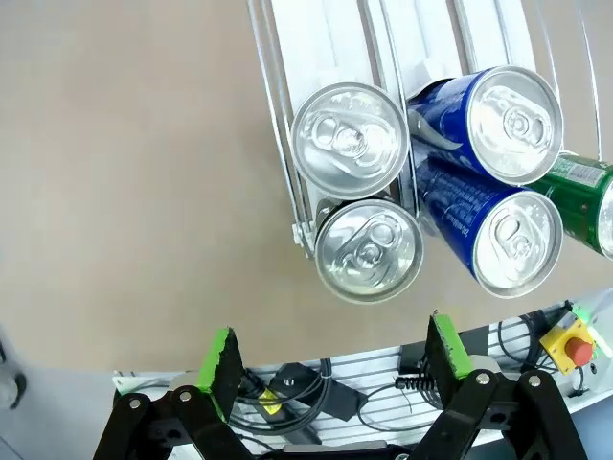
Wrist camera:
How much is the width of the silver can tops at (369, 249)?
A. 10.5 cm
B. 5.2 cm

B

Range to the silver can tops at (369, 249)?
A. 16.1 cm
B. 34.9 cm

A

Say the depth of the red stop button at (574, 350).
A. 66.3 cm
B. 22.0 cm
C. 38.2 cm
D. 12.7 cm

C

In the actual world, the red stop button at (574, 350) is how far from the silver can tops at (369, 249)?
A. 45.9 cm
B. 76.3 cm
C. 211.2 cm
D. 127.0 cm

A

